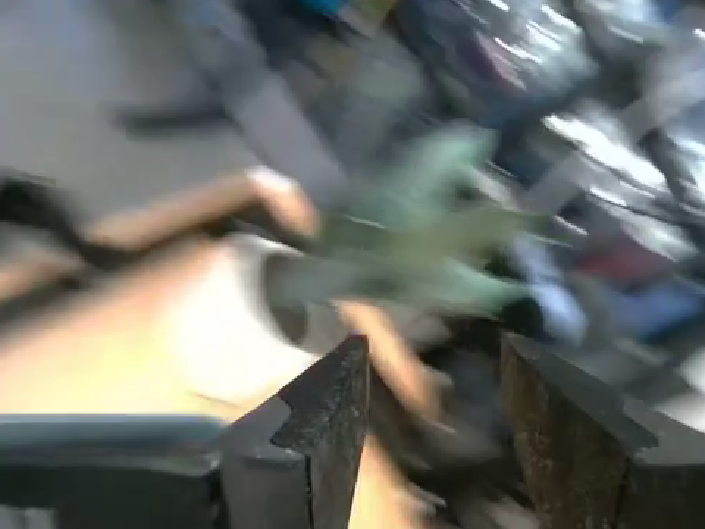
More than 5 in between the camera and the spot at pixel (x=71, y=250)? yes
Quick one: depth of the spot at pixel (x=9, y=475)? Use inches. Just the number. 1.5
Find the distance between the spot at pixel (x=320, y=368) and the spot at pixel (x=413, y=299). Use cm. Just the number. 20.9
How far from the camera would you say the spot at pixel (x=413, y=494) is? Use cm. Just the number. 44.3
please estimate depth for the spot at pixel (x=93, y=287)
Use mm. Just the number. 289
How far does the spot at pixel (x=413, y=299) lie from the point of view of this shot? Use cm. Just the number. 29.1
